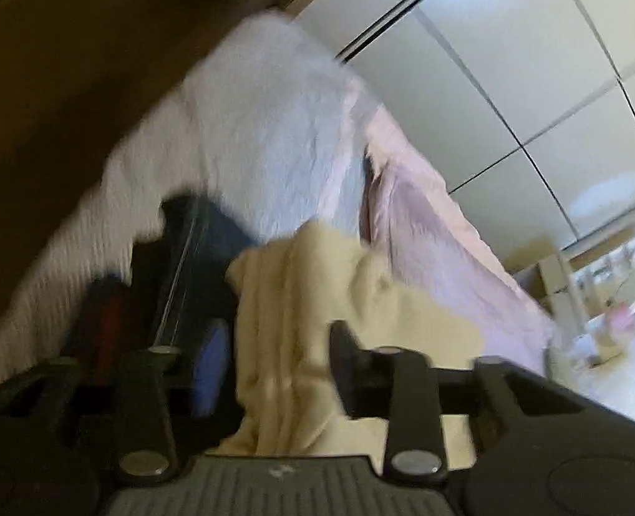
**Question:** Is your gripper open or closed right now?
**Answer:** Open

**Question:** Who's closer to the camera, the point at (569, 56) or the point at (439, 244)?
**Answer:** The point at (439, 244).

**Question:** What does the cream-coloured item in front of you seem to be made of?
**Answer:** Soft fabric

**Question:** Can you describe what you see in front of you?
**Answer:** I see folded fabric items, including a cream one and some dark ones, lying on what looks like a bed with pale grey, pink and lilac coverings. Behind it is a white surface divided into panels by dark lines, and there is some blurry clutter off to the right. The view is tilted, and my black gripper is along the bottom.

